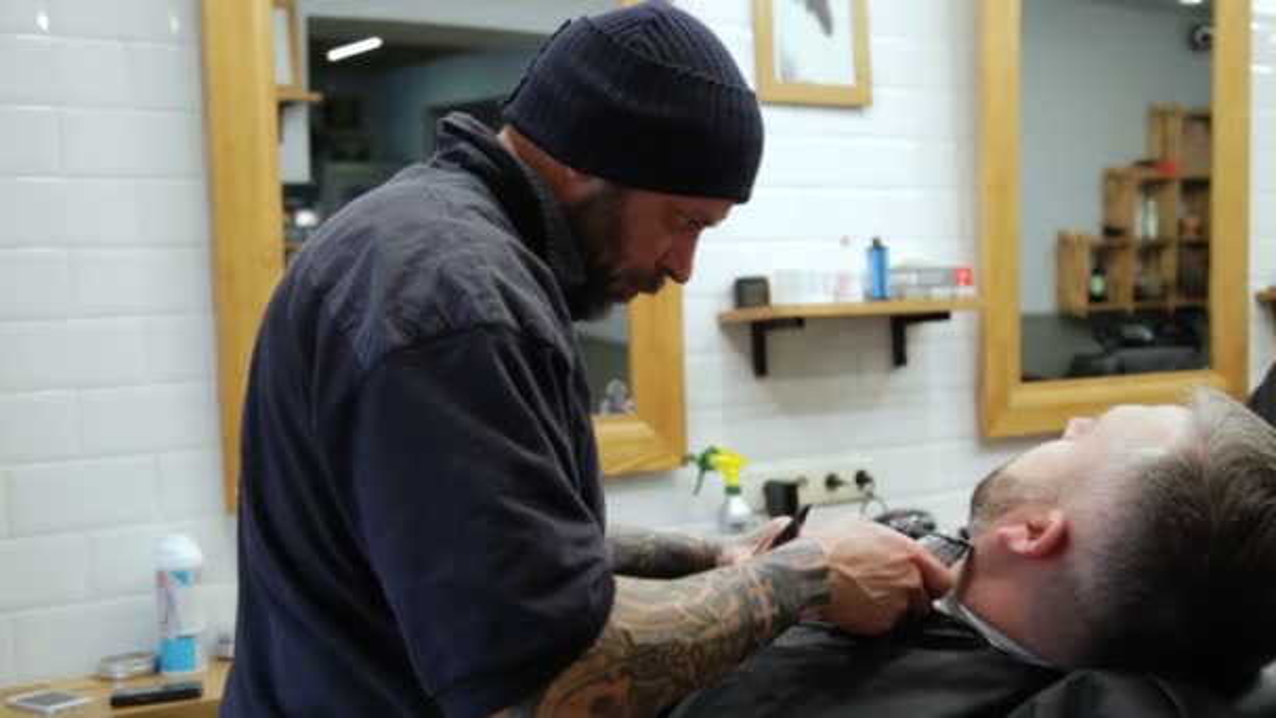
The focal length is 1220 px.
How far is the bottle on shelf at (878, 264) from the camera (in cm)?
268.6
